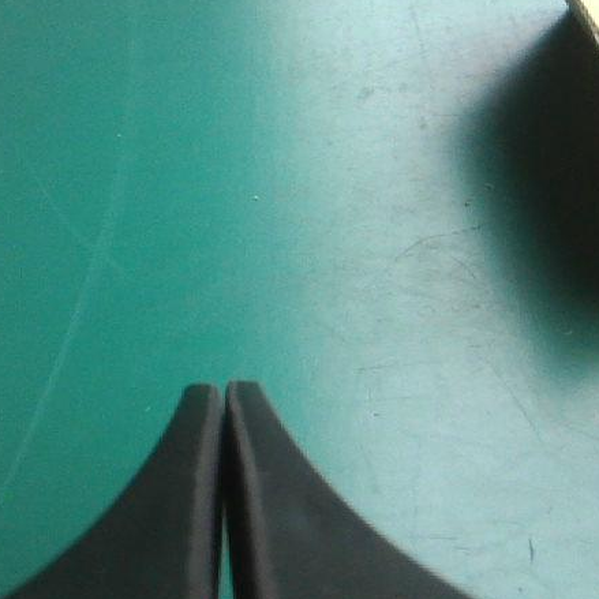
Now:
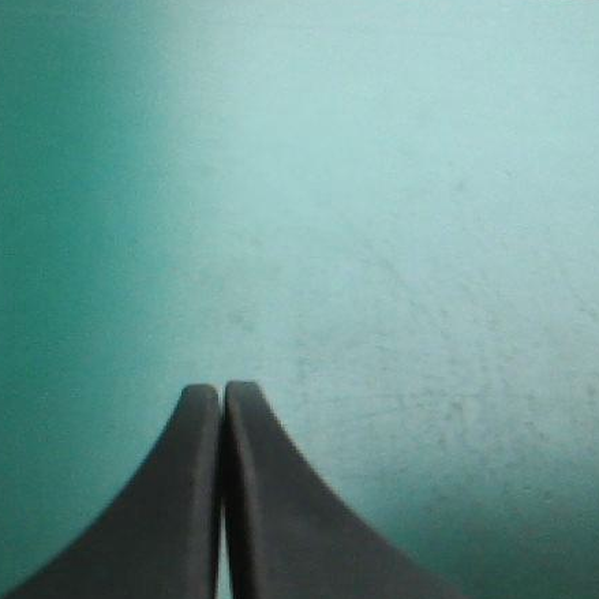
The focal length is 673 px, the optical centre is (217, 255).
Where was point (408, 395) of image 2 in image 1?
[514, 20]
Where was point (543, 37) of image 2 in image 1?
out of view
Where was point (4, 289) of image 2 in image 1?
[136, 1]
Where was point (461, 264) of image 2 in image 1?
out of view
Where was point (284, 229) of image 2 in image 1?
out of view
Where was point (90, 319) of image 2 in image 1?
[209, 10]
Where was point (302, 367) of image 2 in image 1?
[406, 16]
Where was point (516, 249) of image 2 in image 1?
out of view
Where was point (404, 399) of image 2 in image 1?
[510, 24]
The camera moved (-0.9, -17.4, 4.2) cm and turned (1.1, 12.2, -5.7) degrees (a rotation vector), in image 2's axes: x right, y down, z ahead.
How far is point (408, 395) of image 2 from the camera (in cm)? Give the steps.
Same point in image 1: (514, 20)
Lens distortion: small
Corrected for the turn = (514, 20) rotated by (-1.1, -12.2, 5.7) degrees = (373, 72)
Shift in y = 72 − 395 = -323 px
Pixels from centre = 72 − 255 = -183 px
Depth = (focal length × move down − pixels from centre × move ahead) ÷ shift = (673 × (-17.4) − (-183) × 4.2) ÷ (-323) = (-11710.2 − (-768.6)) ÷ (-323) = -10941.6 ÷ (-323) = 33.9 cm
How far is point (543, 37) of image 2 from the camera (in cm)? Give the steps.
Same point in image 1: out of view, so can't triangulate
Depth by eye ≈ 50.7 cm
